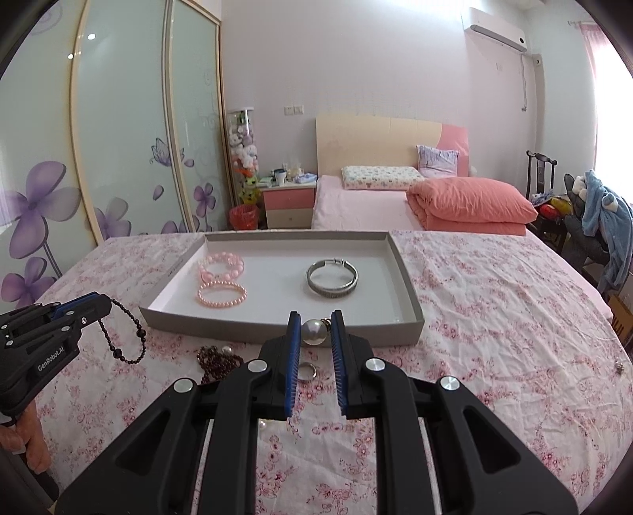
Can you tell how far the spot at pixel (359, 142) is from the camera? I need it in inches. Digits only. 78.7
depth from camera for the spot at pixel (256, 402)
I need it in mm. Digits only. 64
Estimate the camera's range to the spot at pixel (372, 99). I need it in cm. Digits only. 185.4
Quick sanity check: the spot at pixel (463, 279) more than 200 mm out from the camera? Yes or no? yes
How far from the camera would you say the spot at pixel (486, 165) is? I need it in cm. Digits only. 202.5
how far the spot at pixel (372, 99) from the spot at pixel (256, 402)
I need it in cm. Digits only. 238.7
